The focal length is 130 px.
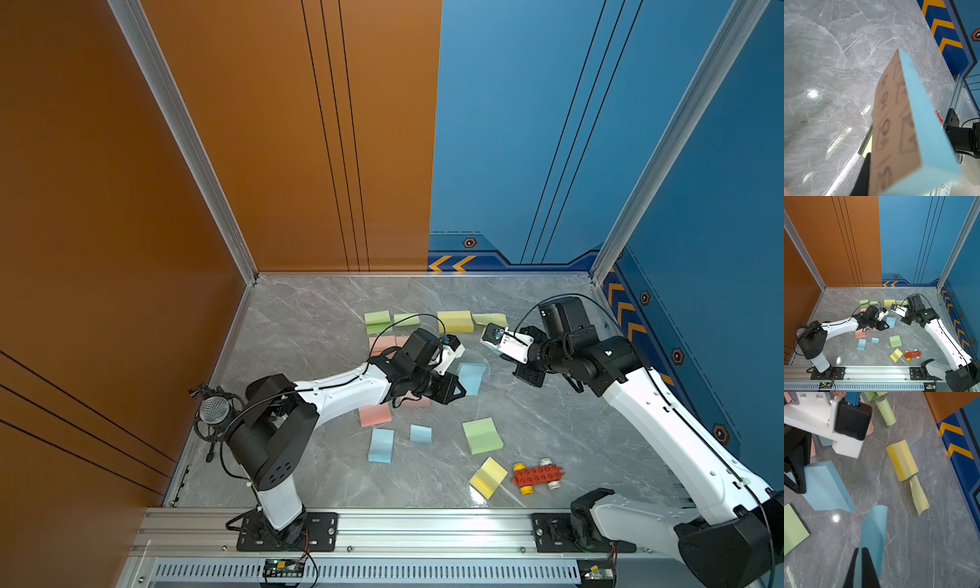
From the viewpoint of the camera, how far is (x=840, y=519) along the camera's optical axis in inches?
11.88

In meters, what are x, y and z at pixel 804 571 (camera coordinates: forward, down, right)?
(0.258, 0.159, -0.163)

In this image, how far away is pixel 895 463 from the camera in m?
0.381

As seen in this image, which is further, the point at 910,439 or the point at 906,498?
the point at 910,439

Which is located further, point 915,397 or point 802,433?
point 915,397

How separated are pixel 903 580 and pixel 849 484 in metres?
0.277

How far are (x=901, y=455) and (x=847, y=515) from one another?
22.5cm

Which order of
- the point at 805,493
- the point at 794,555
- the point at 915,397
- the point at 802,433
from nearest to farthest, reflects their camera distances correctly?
1. the point at 802,433
2. the point at 805,493
3. the point at 794,555
4. the point at 915,397

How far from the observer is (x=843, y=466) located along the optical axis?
0.316 m

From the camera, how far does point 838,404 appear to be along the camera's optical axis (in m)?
0.104

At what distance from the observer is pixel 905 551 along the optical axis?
0.384 metres

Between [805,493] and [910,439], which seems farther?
[910,439]

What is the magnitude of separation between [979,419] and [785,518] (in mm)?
590

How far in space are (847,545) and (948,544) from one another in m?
0.336

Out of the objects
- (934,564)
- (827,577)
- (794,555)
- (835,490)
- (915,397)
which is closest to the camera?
(835,490)

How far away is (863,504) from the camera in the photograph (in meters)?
0.334

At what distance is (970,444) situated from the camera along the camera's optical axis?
18.94 inches

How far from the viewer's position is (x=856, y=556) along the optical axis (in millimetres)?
85

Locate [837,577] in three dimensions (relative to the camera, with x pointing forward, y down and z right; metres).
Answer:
(0.289, 0.182, -0.102)

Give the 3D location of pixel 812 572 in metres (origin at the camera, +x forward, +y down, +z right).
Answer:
(0.265, 0.164, -0.149)

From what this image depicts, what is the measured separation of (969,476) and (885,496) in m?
0.351

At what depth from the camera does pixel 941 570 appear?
17.31 inches

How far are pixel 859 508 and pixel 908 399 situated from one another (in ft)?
1.285
